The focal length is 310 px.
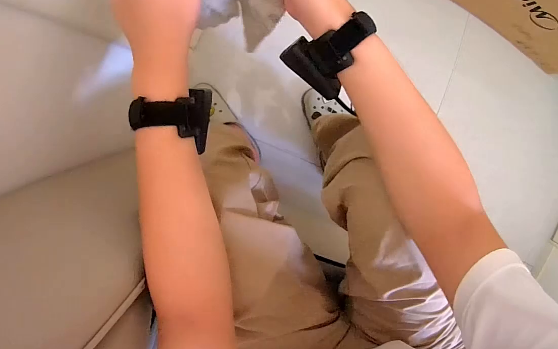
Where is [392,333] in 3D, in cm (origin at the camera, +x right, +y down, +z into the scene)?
(17.4, 23.8, 40.1)

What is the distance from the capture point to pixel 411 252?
1.094 feet

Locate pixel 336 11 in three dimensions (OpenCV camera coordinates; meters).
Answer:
(0.049, -0.136, 0.232)

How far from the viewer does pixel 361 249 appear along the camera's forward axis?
1.249 feet

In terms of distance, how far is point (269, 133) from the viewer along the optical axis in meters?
1.366

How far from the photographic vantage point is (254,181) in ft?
1.340

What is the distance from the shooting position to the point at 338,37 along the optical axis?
243mm

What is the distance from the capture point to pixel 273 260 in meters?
0.358

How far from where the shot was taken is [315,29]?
0.249m

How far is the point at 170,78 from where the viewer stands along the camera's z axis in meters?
0.243

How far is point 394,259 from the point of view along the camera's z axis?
347mm

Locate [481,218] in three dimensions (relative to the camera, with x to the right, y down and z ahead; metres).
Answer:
(0.191, 0.041, 0.246)

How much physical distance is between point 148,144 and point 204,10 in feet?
0.511
